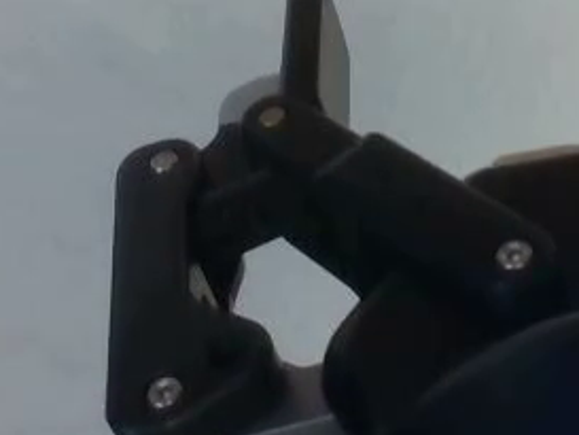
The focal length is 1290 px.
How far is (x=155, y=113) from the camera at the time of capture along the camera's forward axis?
23.99 inches

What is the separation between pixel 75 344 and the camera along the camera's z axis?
73.4 cm

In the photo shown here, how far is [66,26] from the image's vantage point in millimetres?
577

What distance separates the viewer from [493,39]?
564mm

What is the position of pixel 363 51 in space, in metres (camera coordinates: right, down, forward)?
(0.033, -0.074, 0.574)

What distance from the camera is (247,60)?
58.3cm

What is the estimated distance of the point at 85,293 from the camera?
2.306 ft

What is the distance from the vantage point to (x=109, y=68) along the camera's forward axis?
59.2 cm

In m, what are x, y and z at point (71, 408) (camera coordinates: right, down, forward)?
(-0.126, 0.110, 0.775)

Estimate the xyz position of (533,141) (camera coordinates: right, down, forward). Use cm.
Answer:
(11.6, -3.6, 60.4)

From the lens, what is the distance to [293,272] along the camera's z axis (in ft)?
2.23

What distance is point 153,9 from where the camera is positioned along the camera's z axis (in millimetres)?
567
